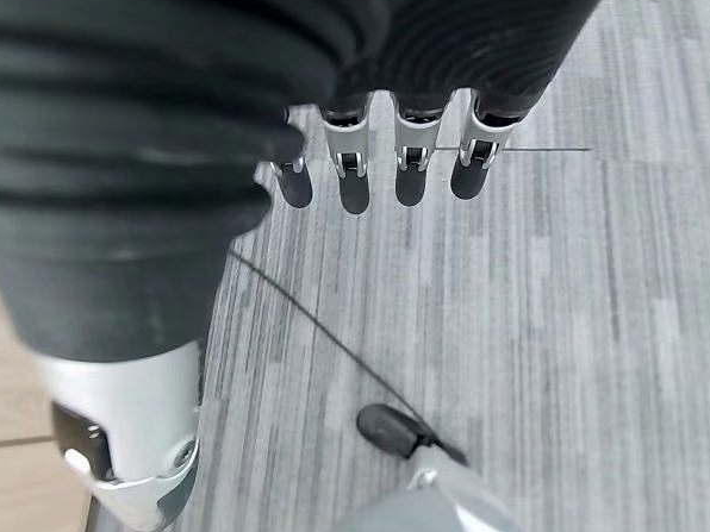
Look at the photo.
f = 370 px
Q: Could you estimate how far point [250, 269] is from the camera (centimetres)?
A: 68.3
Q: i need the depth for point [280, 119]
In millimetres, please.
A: 63
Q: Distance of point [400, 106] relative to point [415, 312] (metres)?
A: 0.544
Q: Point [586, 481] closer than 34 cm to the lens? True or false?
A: False
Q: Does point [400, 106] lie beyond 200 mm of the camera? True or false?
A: False
